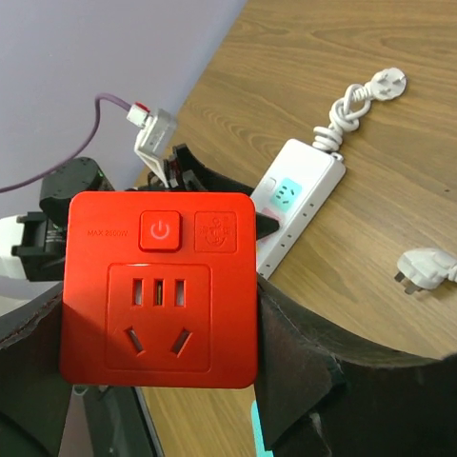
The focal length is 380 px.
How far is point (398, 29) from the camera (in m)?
0.420
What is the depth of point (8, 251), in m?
0.414
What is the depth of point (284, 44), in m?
0.570
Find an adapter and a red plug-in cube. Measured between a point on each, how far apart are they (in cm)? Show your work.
Adapter: pixel (304, 173), depth ≈ 41.7 cm
Red plug-in cube: pixel (160, 313), depth ≈ 11.1 cm
Offset across the image ≈ 17.0 cm
Depth offset = 41.7 - 11.1 = 30.6 cm
Straight-line distance = sqrt(offset across the image^2 + depth offset^2) = sqrt(17.0^2 + 30.6^2) = 35.0 cm
